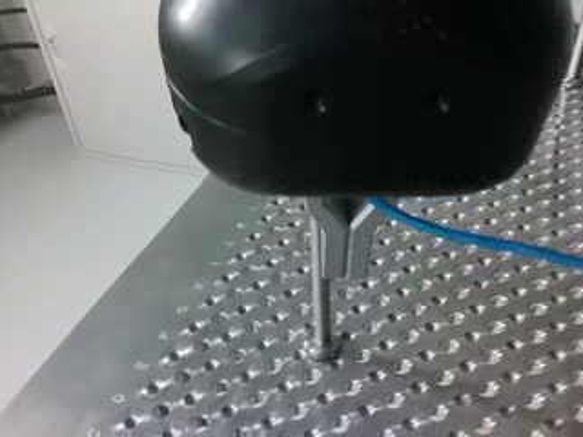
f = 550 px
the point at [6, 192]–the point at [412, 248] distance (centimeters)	161.0
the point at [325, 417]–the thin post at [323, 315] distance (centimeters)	4.6
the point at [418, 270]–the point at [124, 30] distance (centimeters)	132.7
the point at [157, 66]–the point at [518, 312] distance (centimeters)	135.5
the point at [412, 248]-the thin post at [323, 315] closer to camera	thin post at [323, 315]
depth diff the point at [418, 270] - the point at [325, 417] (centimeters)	7.4
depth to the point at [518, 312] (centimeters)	29.6
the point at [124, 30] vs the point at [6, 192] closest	point at [124, 30]
